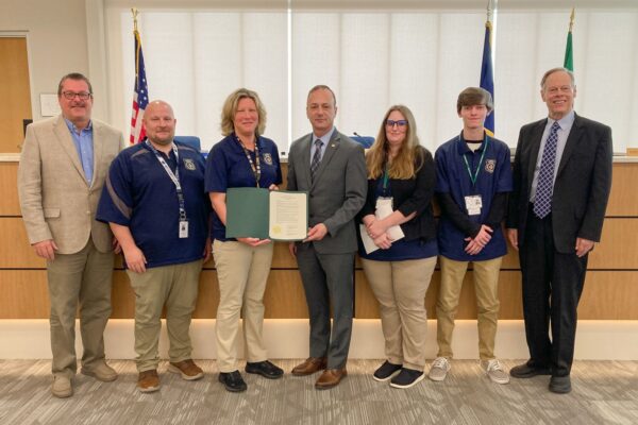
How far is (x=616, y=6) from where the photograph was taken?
5.49 m

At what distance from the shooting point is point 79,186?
2.31 m

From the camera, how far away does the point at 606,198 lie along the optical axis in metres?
2.24

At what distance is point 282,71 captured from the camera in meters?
5.56

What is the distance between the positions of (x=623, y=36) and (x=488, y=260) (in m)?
5.00

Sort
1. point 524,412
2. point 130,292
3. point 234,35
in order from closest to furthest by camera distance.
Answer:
1. point 524,412
2. point 130,292
3. point 234,35

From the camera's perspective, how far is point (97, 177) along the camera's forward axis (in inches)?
92.6

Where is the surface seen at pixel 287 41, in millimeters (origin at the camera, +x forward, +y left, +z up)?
(5523, 405, 2204)

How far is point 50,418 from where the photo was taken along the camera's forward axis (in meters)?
2.16

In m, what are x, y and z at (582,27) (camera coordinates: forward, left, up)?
(5.53, -3.40, 2.40)

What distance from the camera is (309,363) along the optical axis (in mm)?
2572

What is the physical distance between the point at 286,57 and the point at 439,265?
3.88 m

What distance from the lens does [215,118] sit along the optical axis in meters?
5.71

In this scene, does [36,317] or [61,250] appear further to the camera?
[36,317]

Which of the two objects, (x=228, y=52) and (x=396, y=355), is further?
(x=228, y=52)

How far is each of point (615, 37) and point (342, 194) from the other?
5397 millimetres

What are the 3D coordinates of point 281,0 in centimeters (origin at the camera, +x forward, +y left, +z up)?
(539, 48, 268)

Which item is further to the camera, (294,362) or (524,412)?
(294,362)

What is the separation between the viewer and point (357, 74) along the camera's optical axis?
219 inches

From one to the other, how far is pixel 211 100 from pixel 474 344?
174 inches

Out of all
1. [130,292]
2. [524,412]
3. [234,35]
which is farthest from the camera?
[234,35]

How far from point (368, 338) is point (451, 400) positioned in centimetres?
65

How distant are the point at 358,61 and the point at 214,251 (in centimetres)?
400
